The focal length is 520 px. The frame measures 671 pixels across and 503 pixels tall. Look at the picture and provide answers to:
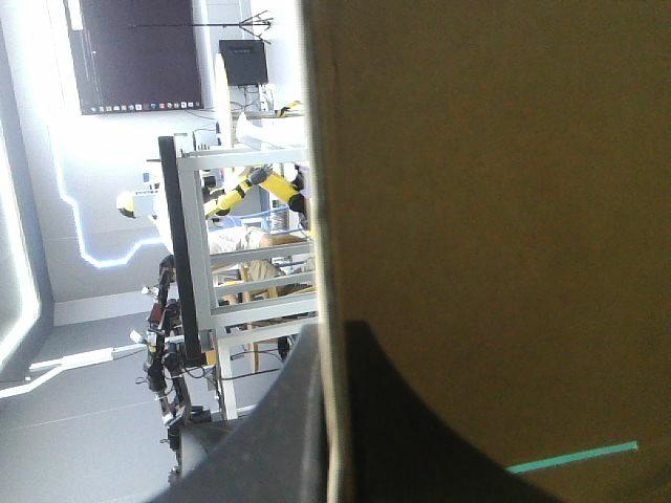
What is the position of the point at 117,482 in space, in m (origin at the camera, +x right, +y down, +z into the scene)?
(-1.345, 1.624, 3.306)

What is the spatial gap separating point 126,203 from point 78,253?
286.4 centimetres

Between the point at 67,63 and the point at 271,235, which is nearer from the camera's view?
the point at 271,235

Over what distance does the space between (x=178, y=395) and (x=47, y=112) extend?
3.931 metres

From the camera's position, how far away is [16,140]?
4841 millimetres

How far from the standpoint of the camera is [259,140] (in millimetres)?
2302

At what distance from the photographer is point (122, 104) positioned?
199.19 inches

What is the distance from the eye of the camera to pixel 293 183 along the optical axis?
3856mm

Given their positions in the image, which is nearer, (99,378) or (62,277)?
(99,378)

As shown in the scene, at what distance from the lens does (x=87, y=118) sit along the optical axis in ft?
16.488

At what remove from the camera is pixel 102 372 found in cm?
438.2

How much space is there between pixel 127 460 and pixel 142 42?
3681mm

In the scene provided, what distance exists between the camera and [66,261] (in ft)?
17.358

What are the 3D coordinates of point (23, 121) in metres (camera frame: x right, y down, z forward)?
(-2.862, -0.976, 4.877)

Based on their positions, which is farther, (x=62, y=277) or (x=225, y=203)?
(x=62, y=277)

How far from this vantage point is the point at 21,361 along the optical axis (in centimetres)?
472.5

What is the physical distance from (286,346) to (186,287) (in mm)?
885

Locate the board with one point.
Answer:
(493,210)
